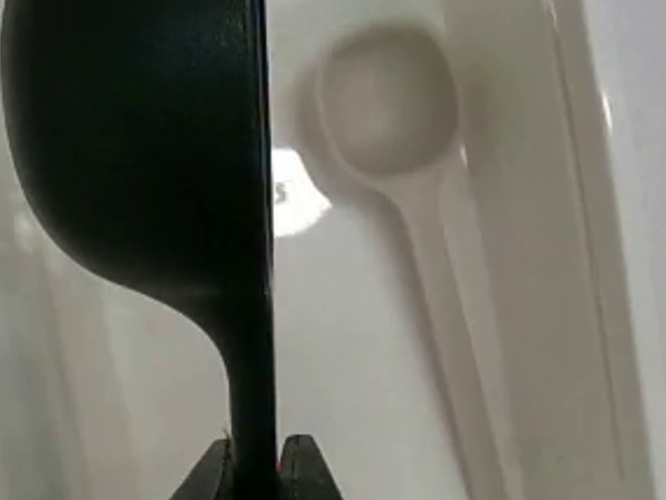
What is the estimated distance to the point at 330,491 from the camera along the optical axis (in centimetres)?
11.3

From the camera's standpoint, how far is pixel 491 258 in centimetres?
29.2

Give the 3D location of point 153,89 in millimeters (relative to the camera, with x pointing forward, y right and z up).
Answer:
(102, -20, 17)

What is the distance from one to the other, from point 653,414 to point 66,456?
6.62 inches

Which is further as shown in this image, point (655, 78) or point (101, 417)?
point (655, 78)

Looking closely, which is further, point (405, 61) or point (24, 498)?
point (405, 61)

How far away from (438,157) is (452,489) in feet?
0.347

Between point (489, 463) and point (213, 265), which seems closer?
point (213, 265)

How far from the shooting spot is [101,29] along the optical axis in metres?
0.103

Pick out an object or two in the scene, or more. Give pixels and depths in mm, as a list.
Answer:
- black spoon (143,75): 102 mm
- cream spoon (424,227): 295 mm

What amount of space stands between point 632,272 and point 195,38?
13.8 cm

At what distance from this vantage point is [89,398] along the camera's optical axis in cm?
27.4

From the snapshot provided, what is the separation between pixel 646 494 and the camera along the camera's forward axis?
0.213 meters

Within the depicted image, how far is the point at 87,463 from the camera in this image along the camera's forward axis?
0.274m

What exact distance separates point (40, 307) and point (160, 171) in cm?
18.4

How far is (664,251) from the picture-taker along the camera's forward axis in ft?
1.014

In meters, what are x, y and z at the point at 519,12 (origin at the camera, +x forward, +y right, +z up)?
(0.243, 0.047, 0.060)

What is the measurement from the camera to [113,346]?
279 millimetres
